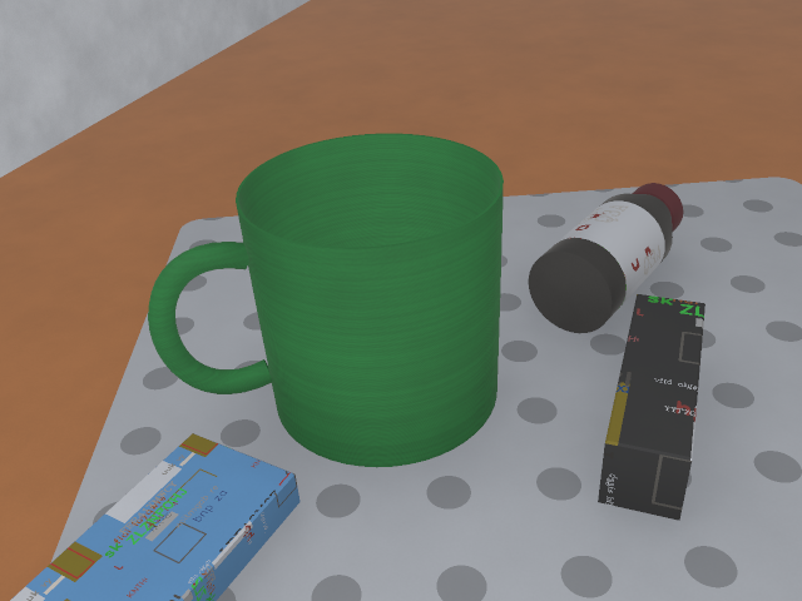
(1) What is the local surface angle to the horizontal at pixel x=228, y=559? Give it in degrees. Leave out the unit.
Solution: 89
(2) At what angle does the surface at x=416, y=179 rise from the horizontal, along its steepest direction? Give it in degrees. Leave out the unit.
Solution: 90
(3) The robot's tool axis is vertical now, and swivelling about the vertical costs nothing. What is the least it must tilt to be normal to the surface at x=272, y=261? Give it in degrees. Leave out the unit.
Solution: 90
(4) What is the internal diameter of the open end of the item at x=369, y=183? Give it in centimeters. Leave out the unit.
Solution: 9.7
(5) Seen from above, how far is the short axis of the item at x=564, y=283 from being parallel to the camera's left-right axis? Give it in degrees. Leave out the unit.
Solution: 40
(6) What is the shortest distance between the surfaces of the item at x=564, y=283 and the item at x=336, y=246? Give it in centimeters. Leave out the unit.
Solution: 3.6
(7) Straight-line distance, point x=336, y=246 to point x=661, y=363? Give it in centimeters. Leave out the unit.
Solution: 14.9
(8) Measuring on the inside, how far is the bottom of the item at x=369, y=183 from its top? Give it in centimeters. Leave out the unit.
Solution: 9.6
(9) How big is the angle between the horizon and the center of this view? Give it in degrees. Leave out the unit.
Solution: 33
